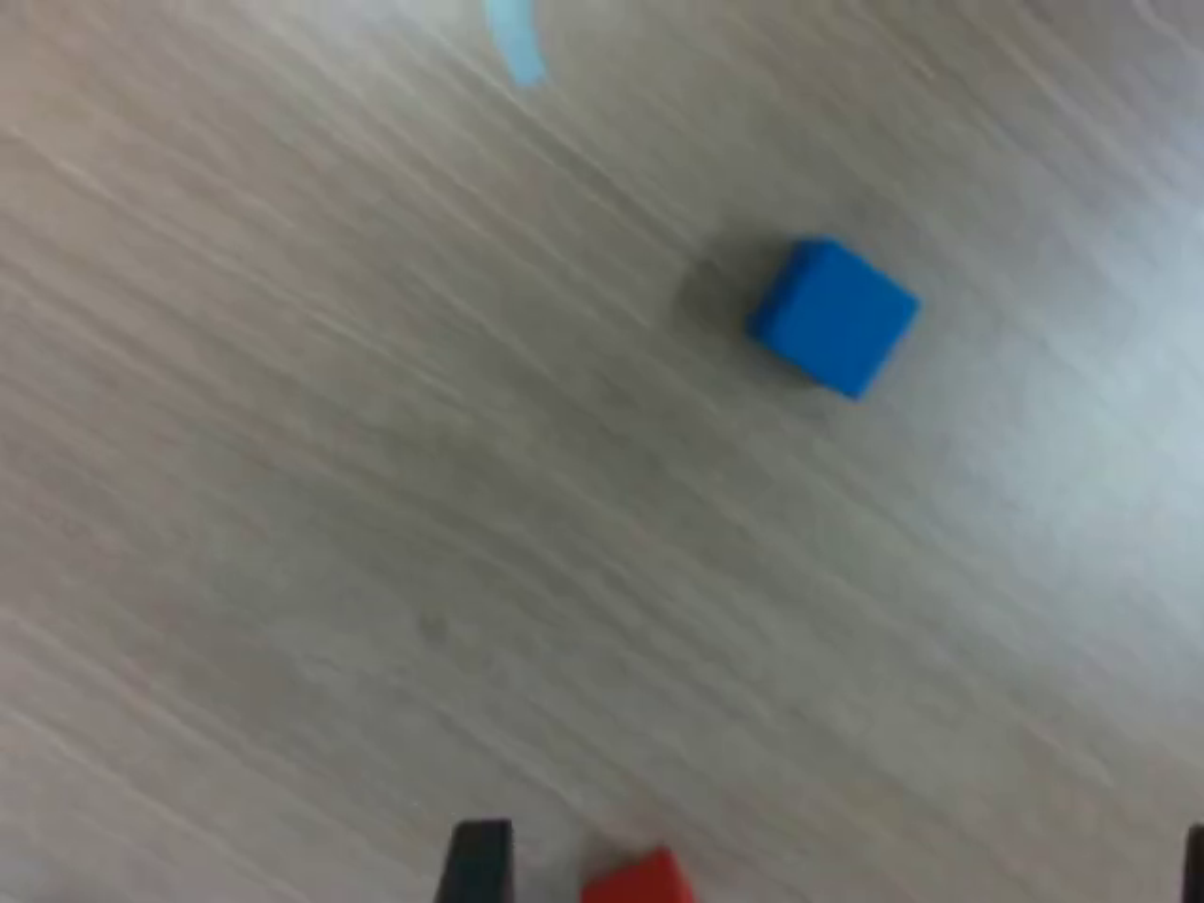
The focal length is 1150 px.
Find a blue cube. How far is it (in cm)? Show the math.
Position in the image: (834, 315)
Edge pixels: (799, 366), (866, 264)
Size in pixels = √((866 - 799)² + (366 - 264)²) = 122 px
Actual size ≈ 2.5 cm
Depth = focal length × actual size / size in pixels = 1150 × 2.5 / 122 = 23.6 cm
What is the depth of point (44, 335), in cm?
26.0
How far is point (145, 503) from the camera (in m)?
0.269
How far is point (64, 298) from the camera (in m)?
0.259
